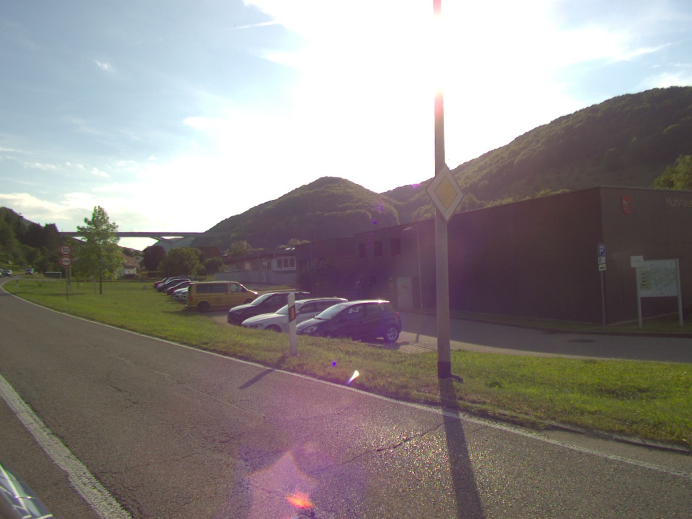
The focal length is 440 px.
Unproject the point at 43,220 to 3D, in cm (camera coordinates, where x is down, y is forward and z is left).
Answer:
(-209, 2482, 1658)

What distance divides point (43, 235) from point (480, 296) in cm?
2427

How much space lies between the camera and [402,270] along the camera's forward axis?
31.5m

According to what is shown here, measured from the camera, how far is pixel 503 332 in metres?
17.3

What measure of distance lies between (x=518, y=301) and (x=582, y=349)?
9.86 meters

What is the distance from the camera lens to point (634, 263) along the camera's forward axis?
18828mm

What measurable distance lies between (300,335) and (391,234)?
18945 mm

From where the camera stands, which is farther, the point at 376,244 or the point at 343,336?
the point at 376,244

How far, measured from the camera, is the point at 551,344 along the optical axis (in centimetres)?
1395

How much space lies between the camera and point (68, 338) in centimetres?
1067

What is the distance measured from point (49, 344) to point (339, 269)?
2826 cm

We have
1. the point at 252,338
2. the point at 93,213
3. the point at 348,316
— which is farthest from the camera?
the point at 93,213

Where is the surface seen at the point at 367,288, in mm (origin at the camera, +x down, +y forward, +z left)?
(2115, 33254, -1692)

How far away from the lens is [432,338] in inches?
647

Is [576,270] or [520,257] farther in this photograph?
[520,257]

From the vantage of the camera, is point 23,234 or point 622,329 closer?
point 622,329

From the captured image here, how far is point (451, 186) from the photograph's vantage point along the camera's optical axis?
19.6ft

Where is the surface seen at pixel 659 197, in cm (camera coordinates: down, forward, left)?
(-278, 2009, -1456)

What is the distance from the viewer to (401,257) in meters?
31.3

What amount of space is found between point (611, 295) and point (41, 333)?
1991cm

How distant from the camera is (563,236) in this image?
778 inches

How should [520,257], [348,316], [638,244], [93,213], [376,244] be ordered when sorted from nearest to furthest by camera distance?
[348,316] → [638,244] → [520,257] → [376,244] → [93,213]

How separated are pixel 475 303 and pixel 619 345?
40.2 feet
